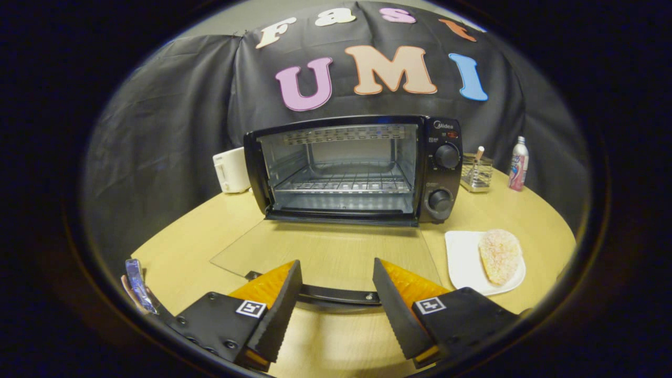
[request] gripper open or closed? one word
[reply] Open
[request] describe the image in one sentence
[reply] A fisheye view from a gripper facing a black toaster oven with its glass door down on a light wood table, with a round bread-like item on a white plate to the right and colorful cutout letters on a black cloth behind.
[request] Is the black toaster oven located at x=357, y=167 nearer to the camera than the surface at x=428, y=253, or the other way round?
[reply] the surface at x=428, y=253
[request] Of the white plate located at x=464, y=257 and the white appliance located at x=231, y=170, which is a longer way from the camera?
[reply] the white appliance
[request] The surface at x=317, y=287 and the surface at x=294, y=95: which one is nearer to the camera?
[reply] the surface at x=317, y=287
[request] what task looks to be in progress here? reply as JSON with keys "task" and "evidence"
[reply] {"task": "using the toaster oven, likely to heat the food on the plate", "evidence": "the oven door is open, the gripper is near its handle, and a bread-like item sits on a plate nearby"}
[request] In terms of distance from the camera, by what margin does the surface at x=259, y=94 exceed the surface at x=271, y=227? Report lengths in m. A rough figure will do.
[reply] approx. 0.35m
